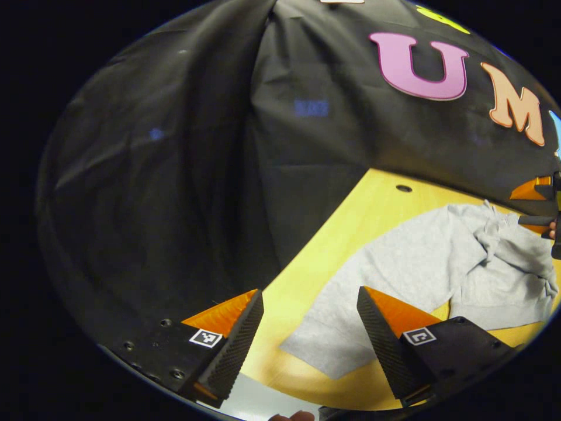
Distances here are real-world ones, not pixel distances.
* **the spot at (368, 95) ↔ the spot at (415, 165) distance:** 321 mm
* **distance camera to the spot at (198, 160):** 432 mm
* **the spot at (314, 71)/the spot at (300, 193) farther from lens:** the spot at (300, 193)
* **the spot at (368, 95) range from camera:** 447 mm
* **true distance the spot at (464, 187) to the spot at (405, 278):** 555 mm
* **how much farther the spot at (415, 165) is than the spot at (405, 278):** 304 mm
